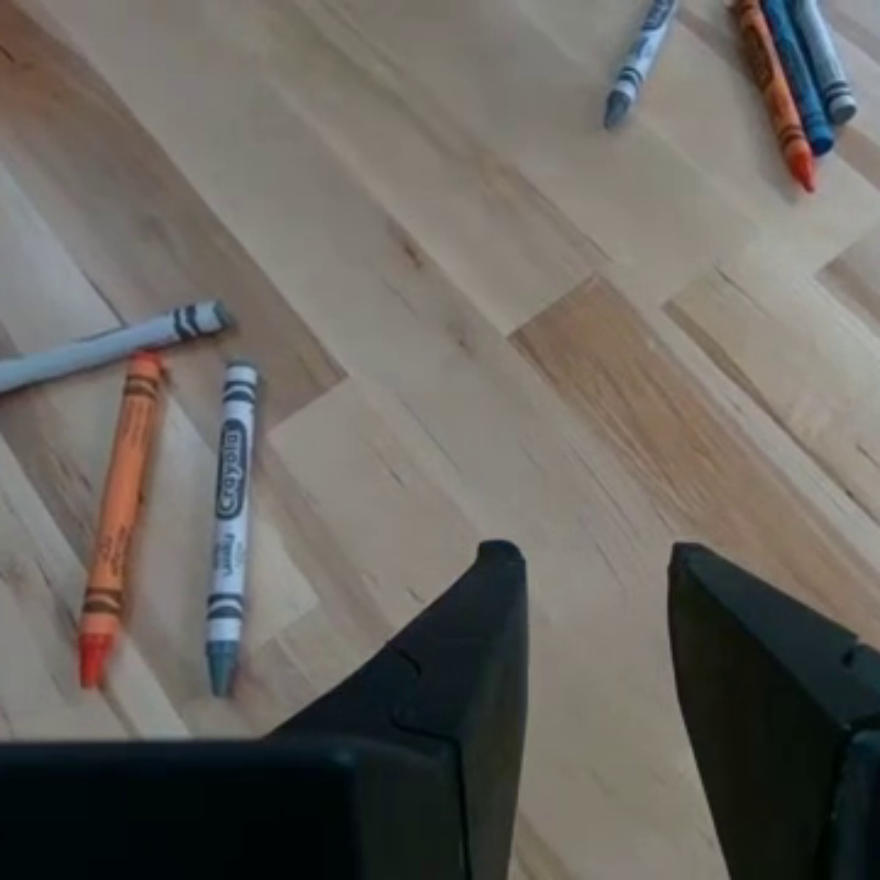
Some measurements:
Question: To wedge a folded napkin into the gap between the grey crayon at x=825, y=62 and the orange crayon at x=145, y=370, which side of the grey crayon at x=825, y=62 should it go against, from the camera's view: right or left?
Answer: Left.

Question: When the grey crayon at x=825, y=62 is spotted before the orange crayon at x=145, y=370 during a straight side-to-side glance across the photo, toward which side, right or left, is the glance moving?
Answer: Left.

